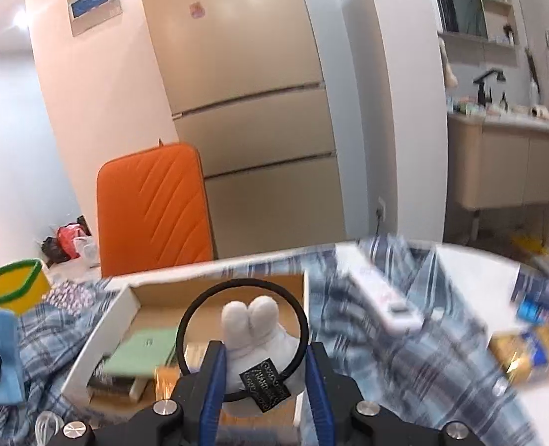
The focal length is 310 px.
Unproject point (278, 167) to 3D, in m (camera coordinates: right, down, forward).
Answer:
(0.015, -0.196, 1.055)

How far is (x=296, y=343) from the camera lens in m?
0.111

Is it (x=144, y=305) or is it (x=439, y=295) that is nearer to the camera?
(x=439, y=295)

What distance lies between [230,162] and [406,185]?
2.285 ft

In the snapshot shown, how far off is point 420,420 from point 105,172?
0.798 metres

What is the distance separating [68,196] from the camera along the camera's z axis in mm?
2870

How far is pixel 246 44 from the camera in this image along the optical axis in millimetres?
877

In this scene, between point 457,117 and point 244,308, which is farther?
point 457,117

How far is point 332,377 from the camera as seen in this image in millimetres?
86

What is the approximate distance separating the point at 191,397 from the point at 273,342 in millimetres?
42

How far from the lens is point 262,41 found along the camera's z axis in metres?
0.874

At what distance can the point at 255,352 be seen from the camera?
0.344 ft

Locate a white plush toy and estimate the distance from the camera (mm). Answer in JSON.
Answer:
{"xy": [258, 337], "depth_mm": 107}

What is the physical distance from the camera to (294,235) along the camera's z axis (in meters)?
1.168

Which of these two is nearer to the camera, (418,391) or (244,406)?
(244,406)

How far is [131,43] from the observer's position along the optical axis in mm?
1270

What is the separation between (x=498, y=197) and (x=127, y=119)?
6.225ft

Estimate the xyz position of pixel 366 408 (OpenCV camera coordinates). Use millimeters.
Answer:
(25, 48, 68)
